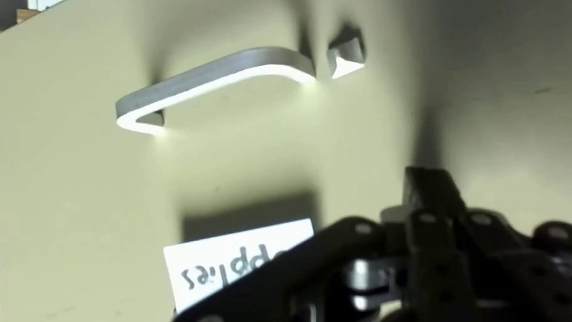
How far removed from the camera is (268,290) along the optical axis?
0.097 meters

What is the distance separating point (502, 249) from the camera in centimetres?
10.4

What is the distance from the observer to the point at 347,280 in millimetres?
117

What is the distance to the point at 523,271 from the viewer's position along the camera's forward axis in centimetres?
9.2

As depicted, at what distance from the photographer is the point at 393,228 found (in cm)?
12.9

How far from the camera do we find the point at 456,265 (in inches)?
3.75

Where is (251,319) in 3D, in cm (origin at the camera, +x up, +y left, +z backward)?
(-3.0, 0.6, -8.9)

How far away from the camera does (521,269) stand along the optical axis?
3.64 inches

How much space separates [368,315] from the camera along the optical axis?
122 millimetres

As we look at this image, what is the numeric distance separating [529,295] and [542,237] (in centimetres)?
3.5

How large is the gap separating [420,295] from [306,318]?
28 millimetres

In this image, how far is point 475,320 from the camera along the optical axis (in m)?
0.077

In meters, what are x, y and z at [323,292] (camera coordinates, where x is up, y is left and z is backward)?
(-0.030, -0.009, -0.105)

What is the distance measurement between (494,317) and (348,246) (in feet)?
0.120

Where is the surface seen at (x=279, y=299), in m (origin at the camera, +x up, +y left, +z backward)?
(-0.028, 0.001, -0.094)

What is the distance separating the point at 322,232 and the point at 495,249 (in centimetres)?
4.2
